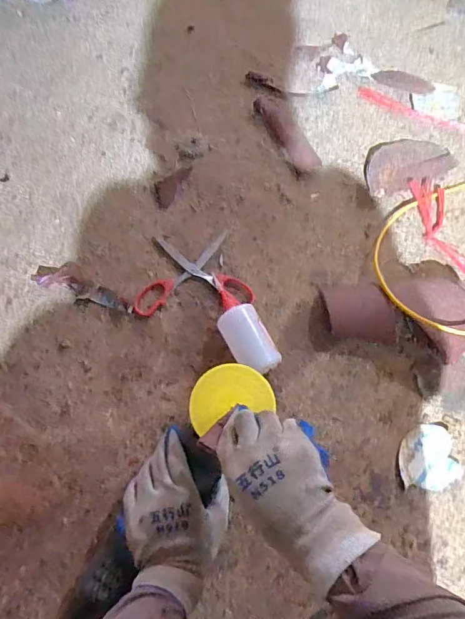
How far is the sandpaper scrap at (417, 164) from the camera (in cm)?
71.5
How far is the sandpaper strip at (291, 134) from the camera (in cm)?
73.8
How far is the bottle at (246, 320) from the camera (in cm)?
60.7
